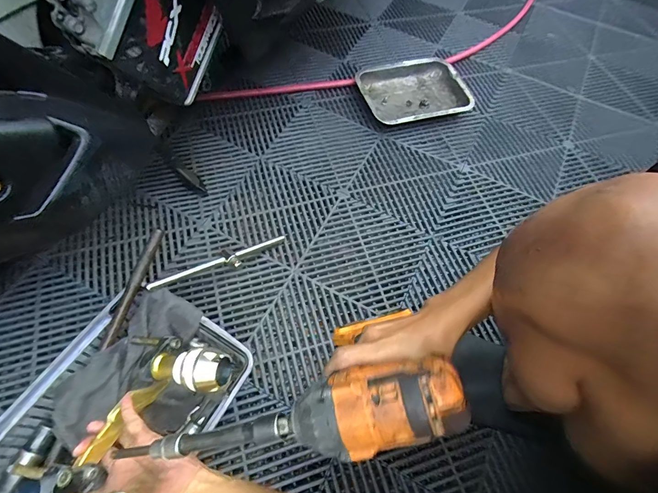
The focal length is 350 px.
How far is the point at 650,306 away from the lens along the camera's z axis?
14.7cm

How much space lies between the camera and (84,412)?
18.13 inches

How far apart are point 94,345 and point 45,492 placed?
0.652 feet

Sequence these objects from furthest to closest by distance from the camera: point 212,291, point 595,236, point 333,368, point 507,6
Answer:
point 507,6 → point 212,291 → point 333,368 → point 595,236

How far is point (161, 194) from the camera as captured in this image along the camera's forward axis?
70.3 cm

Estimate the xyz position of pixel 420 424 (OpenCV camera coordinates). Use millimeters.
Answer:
(65, 128, 253)

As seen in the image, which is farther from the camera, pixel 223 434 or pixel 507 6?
pixel 507 6

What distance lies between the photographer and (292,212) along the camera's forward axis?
2.314ft

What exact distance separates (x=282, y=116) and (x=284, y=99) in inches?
2.18

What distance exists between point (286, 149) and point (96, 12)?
449 mm

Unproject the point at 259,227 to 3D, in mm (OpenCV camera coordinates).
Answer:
(-136, -36, 682)

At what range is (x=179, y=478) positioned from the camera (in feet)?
1.226

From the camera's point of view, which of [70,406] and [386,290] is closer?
[70,406]

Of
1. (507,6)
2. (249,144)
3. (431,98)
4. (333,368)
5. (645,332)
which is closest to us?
(645,332)

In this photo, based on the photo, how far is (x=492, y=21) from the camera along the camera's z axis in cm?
108.3

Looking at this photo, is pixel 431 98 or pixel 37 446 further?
pixel 431 98

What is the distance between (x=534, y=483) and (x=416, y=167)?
1.918 ft

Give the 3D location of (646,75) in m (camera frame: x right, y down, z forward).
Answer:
(0.871, -0.471, 0.969)

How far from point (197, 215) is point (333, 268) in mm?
283

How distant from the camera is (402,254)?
67.2 cm

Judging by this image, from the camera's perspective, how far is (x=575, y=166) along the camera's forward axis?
0.797m

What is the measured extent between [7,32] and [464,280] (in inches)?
21.25

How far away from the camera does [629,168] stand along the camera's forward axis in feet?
2.665
